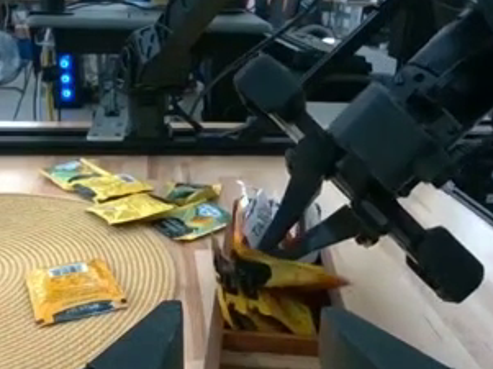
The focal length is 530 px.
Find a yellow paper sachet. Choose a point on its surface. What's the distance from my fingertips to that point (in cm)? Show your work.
Where the fingertips would meet: pixel (260, 328), depth ≈ 11.0 cm
Yellow paper sachet: pixel (72, 289), depth ≈ 41.3 cm
Forward = object depth − fingertip depth = 41.3 − 11.0 = 30.3 cm
Right of the fingertips ≈ -11.8 cm
Down from the fingertips ≈ 2.3 cm
Straight-line distance = √(forward² + right² + down²) = √(30.3² + (-11.8)² + 2.3²) = 32.6 cm
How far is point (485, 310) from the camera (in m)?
0.42
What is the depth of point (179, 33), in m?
0.61
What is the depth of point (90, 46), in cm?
85.7
